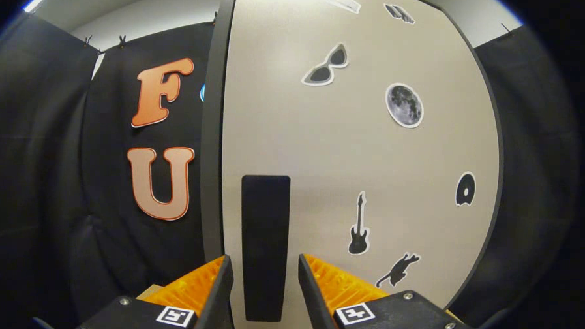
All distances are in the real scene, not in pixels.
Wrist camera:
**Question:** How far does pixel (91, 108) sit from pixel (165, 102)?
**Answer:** 0.423 m

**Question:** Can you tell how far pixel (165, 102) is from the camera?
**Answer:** 0.641 m

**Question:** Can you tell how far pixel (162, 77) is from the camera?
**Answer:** 0.647 m

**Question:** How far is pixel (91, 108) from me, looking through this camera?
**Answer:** 0.589 m

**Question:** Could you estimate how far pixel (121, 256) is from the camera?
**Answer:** 0.577 m

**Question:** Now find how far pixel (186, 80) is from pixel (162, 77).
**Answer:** 0.118 m

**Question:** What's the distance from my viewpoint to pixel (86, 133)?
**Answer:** 0.572 m

